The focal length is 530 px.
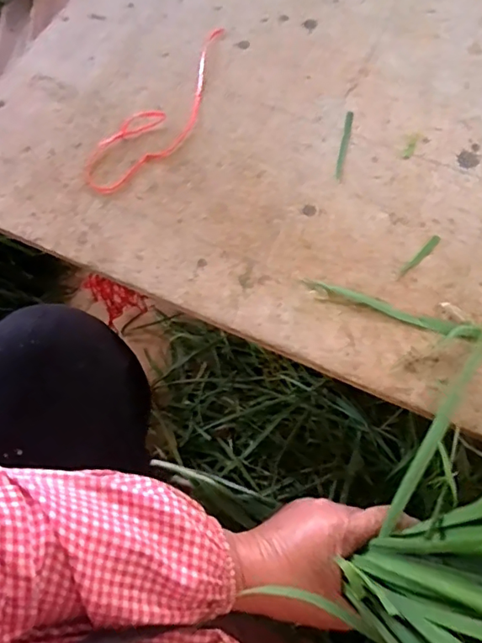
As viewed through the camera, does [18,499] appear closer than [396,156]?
Yes

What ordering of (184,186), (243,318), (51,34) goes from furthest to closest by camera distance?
(51,34), (184,186), (243,318)

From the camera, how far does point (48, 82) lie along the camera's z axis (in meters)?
0.49

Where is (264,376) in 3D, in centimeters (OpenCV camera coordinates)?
(3.2, 7.4, 71.1)

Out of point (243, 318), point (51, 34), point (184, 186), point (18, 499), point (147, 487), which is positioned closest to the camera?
point (18, 499)

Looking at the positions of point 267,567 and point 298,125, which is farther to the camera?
point 298,125

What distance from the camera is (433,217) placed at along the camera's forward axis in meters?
0.42

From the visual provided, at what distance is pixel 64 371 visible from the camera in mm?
386

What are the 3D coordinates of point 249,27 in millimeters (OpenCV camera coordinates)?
(8, -284, 508)

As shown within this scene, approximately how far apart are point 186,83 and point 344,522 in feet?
1.29

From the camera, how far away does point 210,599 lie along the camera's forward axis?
32.1 cm

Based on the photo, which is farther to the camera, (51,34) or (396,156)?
(51,34)

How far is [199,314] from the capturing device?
0.40 metres

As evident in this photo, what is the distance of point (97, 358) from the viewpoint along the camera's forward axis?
40.0 centimetres

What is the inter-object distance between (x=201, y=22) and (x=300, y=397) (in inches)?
16.50

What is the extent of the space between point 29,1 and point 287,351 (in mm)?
1107

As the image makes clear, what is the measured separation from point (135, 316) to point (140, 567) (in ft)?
1.76

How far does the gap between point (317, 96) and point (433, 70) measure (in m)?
0.11

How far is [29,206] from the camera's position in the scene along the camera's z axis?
17.34 inches

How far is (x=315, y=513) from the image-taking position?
36.2 centimetres

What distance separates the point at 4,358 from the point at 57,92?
0.895 ft

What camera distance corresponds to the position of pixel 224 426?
26.71 inches

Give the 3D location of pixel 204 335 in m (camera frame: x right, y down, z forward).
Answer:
(-0.054, 0.021, 0.782)
